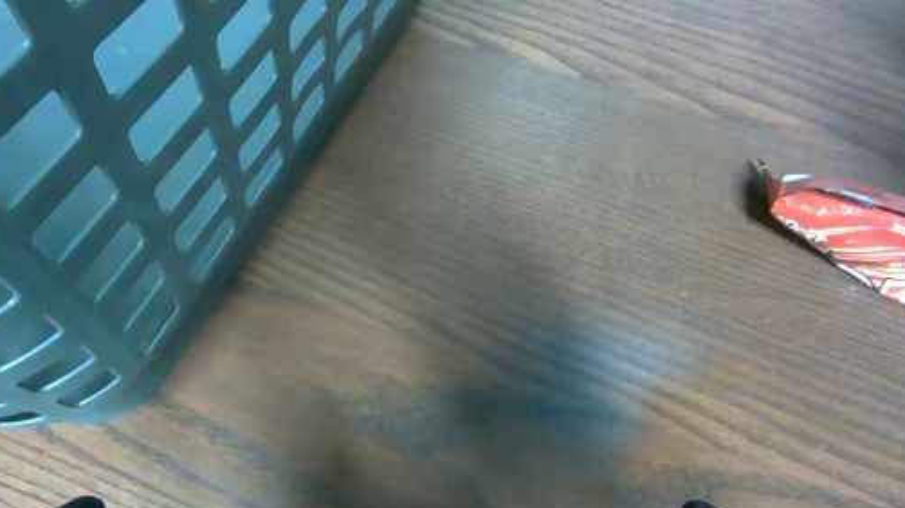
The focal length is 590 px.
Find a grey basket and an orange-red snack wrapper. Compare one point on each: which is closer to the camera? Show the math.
Grey basket: pixel (15, 105), depth: about 10.3 cm
Orange-red snack wrapper: pixel (884, 235), depth: about 24.6 cm
Compare the depths: 10.3 < 24.6
Closer: grey basket
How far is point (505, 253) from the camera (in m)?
0.263
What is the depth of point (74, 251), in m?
0.135
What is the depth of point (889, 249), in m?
0.246
